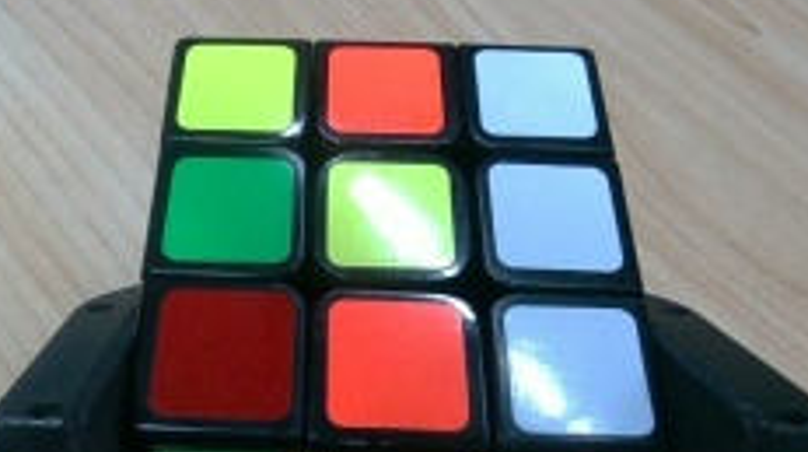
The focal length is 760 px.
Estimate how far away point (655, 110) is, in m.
0.204
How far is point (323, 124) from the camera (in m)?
0.081
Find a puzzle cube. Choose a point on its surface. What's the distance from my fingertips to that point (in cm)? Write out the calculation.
Where the fingertips would meet: at (359, 352), depth ≈ 11.2 cm
Puzzle cube: at (393, 204), depth ≈ 7.7 cm
Ahead = object depth - fingertip depth = 7.7 - 11.2 = -3.5 cm
Right of the fingertips ≈ 0.1 cm
Down from the fingertips ≈ -1.7 cm
Total distance = sqrt(ahead^2 + right^2 + down^2) = sqrt((-3.5)^2 + 0.1^2 + (-1.7)^2) = 3.9 cm
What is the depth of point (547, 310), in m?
0.073
